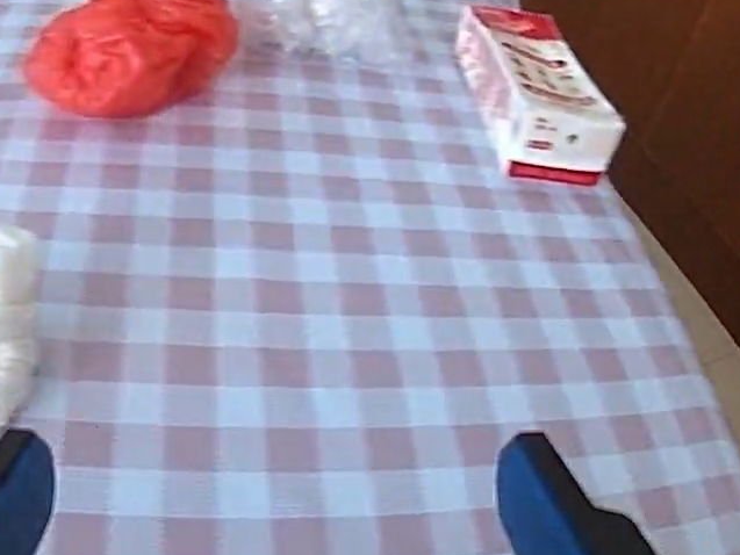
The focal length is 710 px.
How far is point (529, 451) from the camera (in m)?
0.103
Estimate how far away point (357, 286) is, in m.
0.249
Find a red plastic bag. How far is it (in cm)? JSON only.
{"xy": [149, 42], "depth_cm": 26.8}
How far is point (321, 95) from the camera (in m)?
0.333
